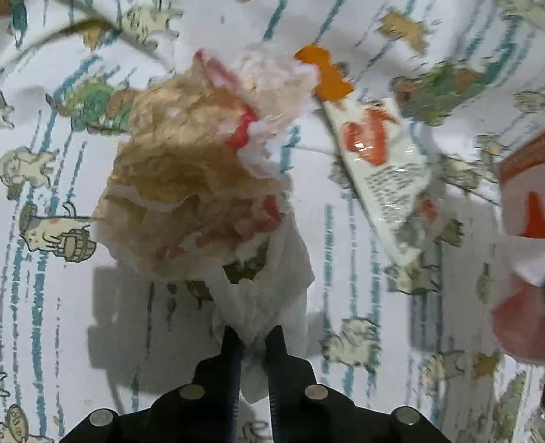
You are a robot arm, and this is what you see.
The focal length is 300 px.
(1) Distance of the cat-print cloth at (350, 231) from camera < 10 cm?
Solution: nope
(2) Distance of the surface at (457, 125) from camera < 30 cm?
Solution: yep
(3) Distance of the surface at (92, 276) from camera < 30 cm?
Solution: yep
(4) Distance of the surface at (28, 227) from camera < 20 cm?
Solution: yep
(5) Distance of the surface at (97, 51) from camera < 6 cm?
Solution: nope
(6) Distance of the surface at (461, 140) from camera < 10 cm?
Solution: nope
